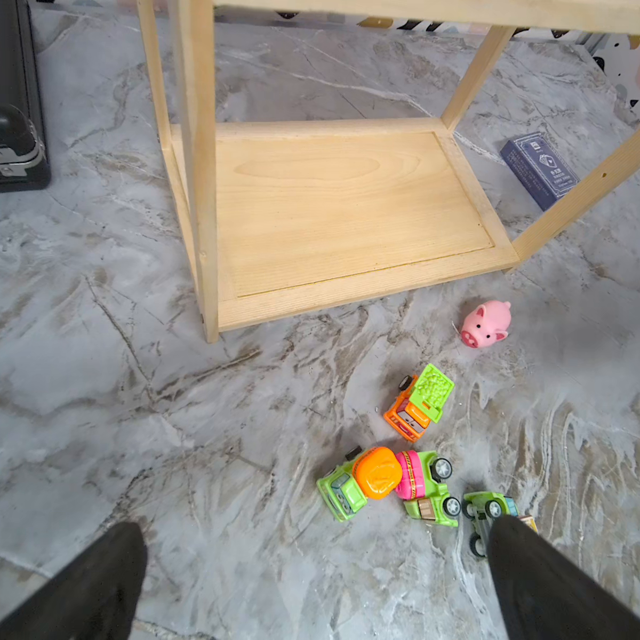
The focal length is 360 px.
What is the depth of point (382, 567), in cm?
24.0
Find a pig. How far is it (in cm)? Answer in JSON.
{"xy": [487, 323], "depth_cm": 30.5}
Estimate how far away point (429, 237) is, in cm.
33.3
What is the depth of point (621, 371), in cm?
35.6
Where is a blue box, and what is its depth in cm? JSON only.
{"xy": [533, 161], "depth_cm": 41.7}
